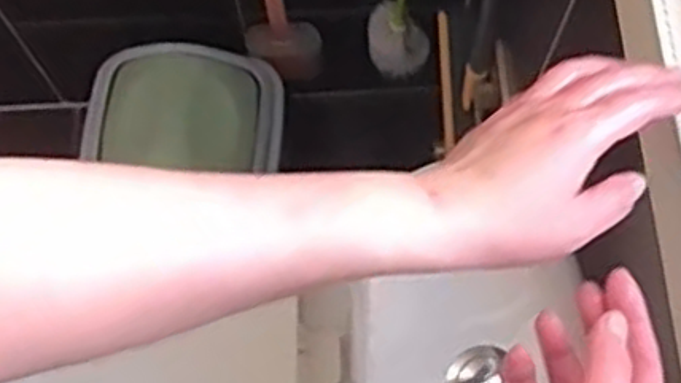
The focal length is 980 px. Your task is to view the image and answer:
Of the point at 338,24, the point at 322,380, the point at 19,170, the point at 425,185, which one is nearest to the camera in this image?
the point at 19,170

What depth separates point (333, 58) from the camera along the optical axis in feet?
4.431

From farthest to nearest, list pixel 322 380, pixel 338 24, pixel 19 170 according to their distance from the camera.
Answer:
1. pixel 338 24
2. pixel 322 380
3. pixel 19 170

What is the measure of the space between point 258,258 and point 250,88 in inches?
32.40

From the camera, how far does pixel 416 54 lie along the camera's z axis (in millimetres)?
1251

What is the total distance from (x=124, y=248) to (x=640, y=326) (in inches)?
9.32

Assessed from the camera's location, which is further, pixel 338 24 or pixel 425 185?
pixel 338 24

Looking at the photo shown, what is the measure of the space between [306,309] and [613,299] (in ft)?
1.886

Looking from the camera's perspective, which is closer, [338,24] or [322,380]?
[322,380]

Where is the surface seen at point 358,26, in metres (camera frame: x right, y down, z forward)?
(0.025, -0.223, 1.303)

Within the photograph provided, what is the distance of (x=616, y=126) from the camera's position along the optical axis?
0.452m

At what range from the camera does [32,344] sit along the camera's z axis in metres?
0.389

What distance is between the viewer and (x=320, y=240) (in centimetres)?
40.8

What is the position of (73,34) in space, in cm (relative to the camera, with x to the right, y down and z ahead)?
(-33.0, -19.7, 121.9)

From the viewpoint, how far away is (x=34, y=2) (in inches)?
46.02

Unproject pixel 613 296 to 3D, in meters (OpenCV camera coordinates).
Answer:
(0.129, 0.049, 0.459)

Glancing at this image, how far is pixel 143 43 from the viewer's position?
47.76 inches

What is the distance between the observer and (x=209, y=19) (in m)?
1.236

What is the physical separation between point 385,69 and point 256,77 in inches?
7.10

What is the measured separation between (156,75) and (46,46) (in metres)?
0.149

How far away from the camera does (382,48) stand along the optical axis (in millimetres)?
1282
